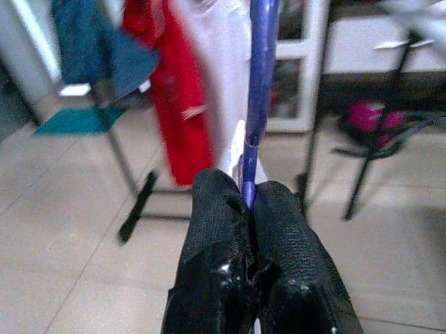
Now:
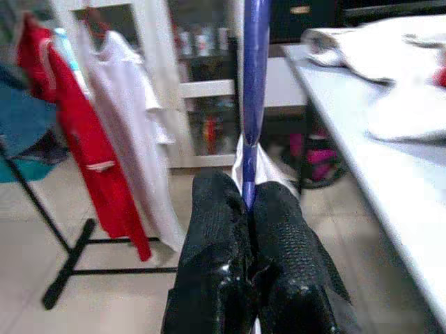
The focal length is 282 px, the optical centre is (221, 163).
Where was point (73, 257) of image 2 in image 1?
[140, 203]
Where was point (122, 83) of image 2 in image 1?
[225, 33]
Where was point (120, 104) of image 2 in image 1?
[217, 54]
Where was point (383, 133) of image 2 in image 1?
out of view
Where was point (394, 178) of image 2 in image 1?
out of view
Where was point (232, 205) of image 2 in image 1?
on the gripper
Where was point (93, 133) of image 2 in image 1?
[193, 81]
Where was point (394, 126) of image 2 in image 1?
out of view
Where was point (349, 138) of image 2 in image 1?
out of view
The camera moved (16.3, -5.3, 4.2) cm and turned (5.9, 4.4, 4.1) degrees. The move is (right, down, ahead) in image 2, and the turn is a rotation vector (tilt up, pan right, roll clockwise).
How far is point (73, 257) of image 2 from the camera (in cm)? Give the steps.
Match in image 1: (140, 203)
Lens distortion: small
Corrected for the turn = (140, 203) rotated by (-5.9, -4.4, -4.1) degrees = (118, 241)
Shift in x = 118 − 73 = 45 px
Pixels from centre = 118 − 221 = -103 px
Depth = (focal length × move right − pixels from centre × move ahead) / shift = (282 × 16.3 − (-103) × 4.2) / 45 = (4596.6 − (-432.6)) / 45 = 5029.2 / 45 = 111.8 cm
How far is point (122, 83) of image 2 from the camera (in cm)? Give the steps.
Match in image 1: (225, 33)
Lens distortion: small
Corrected for the turn = (225, 33) rotated by (-5.9, -4.4, -4.1) degrees = (196, 67)
Shift in x = 196 − 122 = 74 px
Pixels from centre = 196 − 221 = -25 px
Depth = (focal length × move right − pixels from centre × move ahead) / shift = (282 × 16.3 − (-25) × 4.2) / 74 = (4596.6 − (-105)) / 74 = 4701.6 / 74 = 63.5 cm
